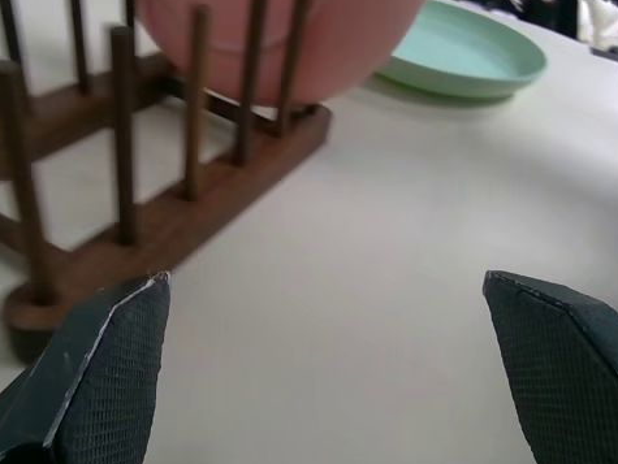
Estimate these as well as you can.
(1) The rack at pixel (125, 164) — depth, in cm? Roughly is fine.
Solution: 16 cm
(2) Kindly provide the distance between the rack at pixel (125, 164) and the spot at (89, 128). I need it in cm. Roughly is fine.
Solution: 12 cm
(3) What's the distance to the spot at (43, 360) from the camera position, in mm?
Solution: 65 mm
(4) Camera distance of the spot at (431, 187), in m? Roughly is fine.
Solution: 0.29 m
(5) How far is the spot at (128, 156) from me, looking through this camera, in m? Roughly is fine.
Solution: 0.16 m
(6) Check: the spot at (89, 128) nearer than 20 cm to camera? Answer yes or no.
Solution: No
